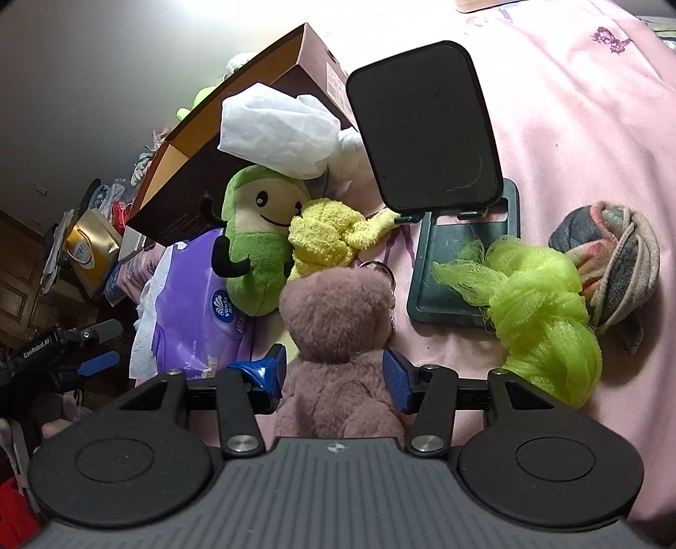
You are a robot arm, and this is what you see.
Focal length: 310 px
* **closest to lens, the fluffy brown teddy bear located at (338,338) or the green smiling plush located at (257,236):** the fluffy brown teddy bear
* **the pink bedsheet located at (570,126) depth estimate:** 17.3 centimetres
* **distant one of the surface at (317,223), the surface at (188,59):** the surface at (188,59)
* **distance from camera to the surface at (481,118):** 11.9 centimetres
* **distance camera to the surface at (261,378):** 9.3 centimetres
* **depth to the surface at (573,190):** 15.9 centimetres
* **camera range to the surface at (203,401):** 8.2 centimetres
* **the surface at (205,82) depth from viewpoint:** 68.6 centimetres
